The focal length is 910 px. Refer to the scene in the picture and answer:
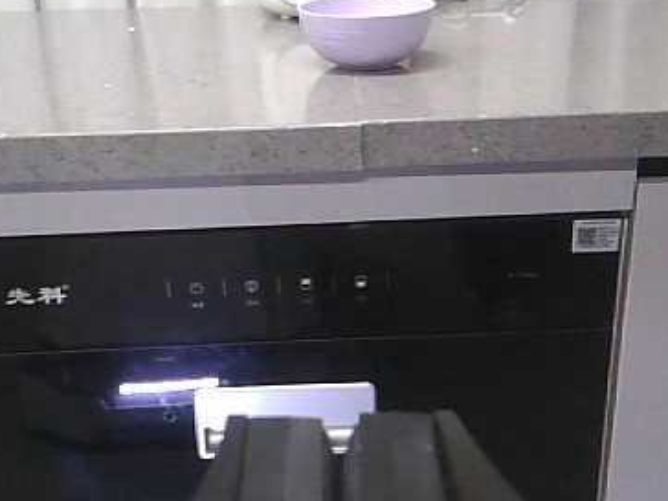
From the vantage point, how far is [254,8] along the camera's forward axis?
4.153 ft

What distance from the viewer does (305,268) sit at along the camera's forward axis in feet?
2.553

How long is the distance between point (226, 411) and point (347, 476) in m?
0.744

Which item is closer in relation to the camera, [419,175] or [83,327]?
[419,175]

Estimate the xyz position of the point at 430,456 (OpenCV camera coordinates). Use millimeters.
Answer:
(11, 23, 103)

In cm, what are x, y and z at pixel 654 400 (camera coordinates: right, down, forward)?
(29.1, 13.7, 82.9)

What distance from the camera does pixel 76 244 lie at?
76.8 centimetres

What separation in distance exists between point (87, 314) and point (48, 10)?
703 millimetres

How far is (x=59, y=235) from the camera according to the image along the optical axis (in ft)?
2.500

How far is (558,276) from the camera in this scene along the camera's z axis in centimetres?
78.5

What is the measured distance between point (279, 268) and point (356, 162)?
0.119 metres

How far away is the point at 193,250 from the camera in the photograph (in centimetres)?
77.1

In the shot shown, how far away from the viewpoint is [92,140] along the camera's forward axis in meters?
0.717

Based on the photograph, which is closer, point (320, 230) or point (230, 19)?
point (320, 230)

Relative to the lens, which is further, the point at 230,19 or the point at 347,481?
the point at 230,19

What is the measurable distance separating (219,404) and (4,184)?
268mm

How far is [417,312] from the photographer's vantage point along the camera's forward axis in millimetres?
795

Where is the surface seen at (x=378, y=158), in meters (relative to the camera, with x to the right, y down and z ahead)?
(0.037, -0.073, 0.727)

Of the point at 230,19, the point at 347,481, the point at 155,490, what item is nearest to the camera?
the point at 347,481

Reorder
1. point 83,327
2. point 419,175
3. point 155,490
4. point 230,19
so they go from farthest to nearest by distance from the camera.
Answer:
point 230,19 > point 155,490 > point 83,327 > point 419,175

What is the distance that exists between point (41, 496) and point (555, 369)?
0.492m

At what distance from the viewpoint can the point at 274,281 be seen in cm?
78.3

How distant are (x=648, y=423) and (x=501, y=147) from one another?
307mm
